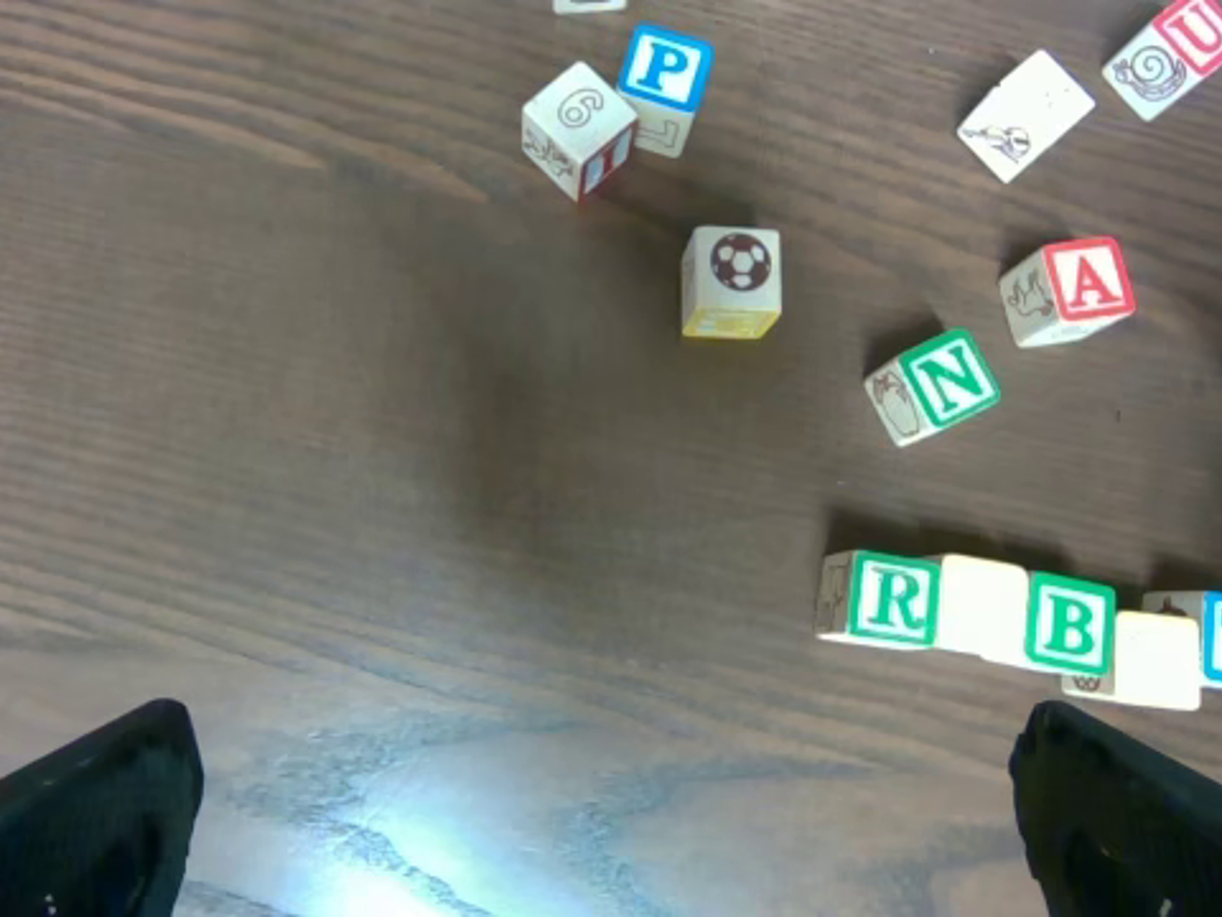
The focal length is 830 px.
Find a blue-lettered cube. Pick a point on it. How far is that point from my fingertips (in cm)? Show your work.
Where the fingertips would meet: pixel (590, 752), depth ≈ 9.5 cm
Blue-lettered cube: pixel (670, 59), depth ≈ 29.6 cm
Ahead = object depth - fingertip depth = 29.6 - 9.5 = 20.1 cm
Right of the fingertips ≈ 2.7 cm
Down from the fingertips ≈ -17.7 cm
Total distance = √(ahead² + right² + down²) = √(20.1² + 2.7² + (-17.7)²) = 26.9 cm
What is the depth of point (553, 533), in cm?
29.1
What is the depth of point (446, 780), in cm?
27.3
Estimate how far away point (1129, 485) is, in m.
0.313
